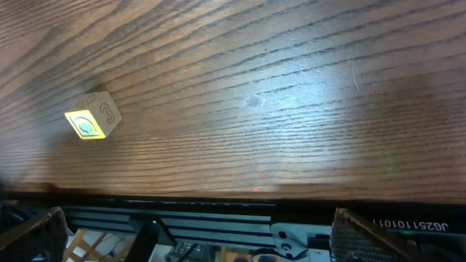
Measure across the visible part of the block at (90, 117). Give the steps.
True size ≈ 4.1 cm
Opposite edges: (74, 129), (114, 102)
Apparent size = √((114 − 74)² + (129 − 102)²) = 48 px
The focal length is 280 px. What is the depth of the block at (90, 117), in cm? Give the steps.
Depth = focal length × true size / apparent size = 280 × 4.1 / 48 = 23.9 cm
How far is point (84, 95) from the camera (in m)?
0.255
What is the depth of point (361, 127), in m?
0.186
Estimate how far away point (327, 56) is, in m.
0.165
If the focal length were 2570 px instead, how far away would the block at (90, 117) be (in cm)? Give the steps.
Depth = focal length × true size / apparent size = 2570 × 4.1 / 48 = 219.5 cm
